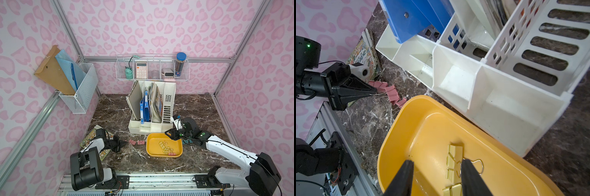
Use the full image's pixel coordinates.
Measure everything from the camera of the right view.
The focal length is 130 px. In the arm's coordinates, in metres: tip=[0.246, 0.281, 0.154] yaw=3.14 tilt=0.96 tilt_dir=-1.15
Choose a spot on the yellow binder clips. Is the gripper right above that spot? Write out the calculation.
Yellow binder clips: at (453, 153)
Spot straight below the gripper: (480, 158)
Gap right in the image ≈ -0.041 m
Gap up in the image ≈ 0.005 m
Image right, in the arm's axes = (cos(yaw), sin(yaw)) = (cos(3.14), sin(3.14)) = (-1.000, 0.002)
Image up, in the arm's axes = (-sin(yaw), cos(yaw)) = (-0.002, -1.000)
Move = gap right × image right + gap up × image up = -0.041 × (-1.000, 0.002) + 0.005 × (-0.002, -1.000) = (0.041, -0.005) m
Goal = tip + move = (0.246, 0.281) + (0.041, -0.005) = (0.287, 0.276) m
Distance to move = √(0.041² + (-0.005)²) = 0.041 m
Lined up (within 0.02 m)? 0.041 ≥ 0.02, so no
